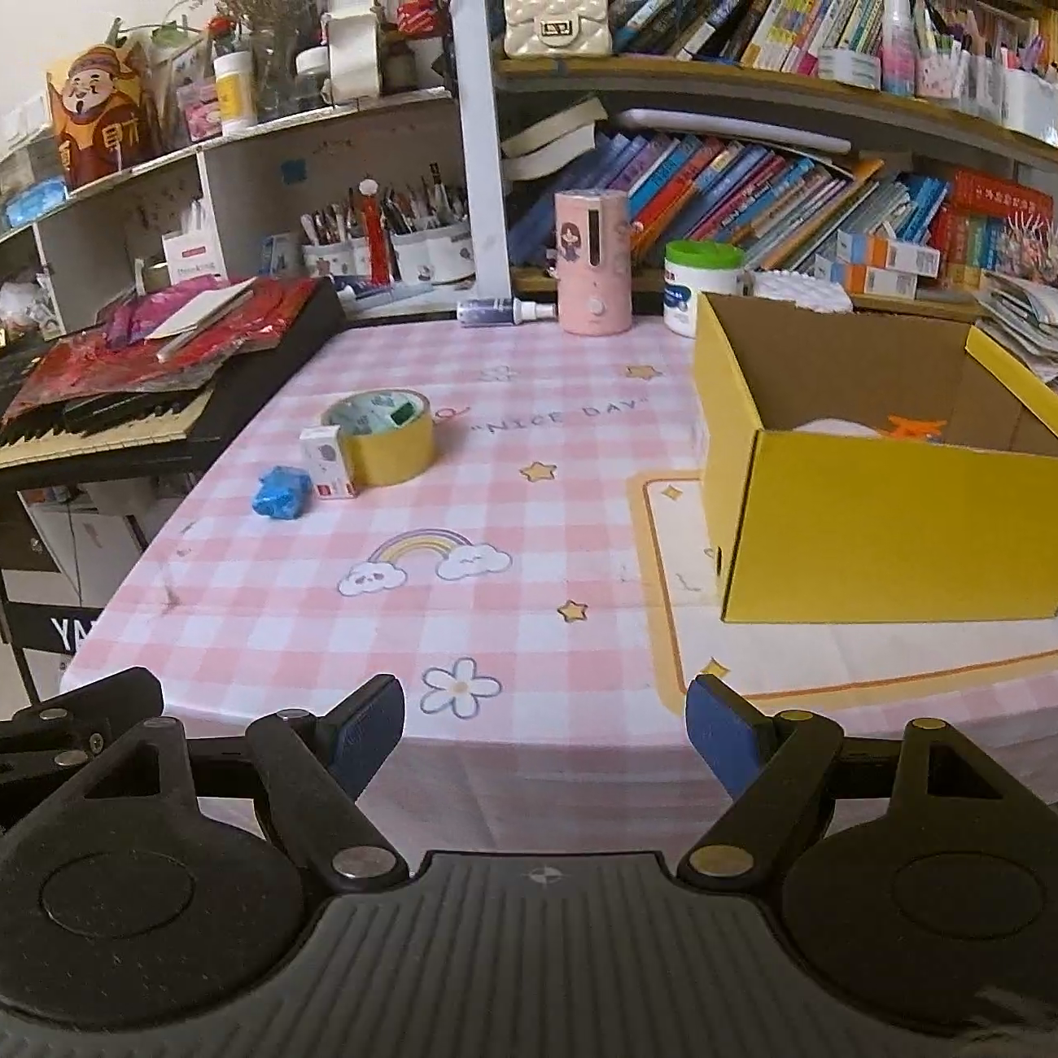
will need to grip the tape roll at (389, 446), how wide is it About 2.7 inches across.
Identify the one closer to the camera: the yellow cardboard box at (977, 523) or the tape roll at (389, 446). Should be the yellow cardboard box.
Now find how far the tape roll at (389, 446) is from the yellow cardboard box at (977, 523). About 14.9 inches apart.
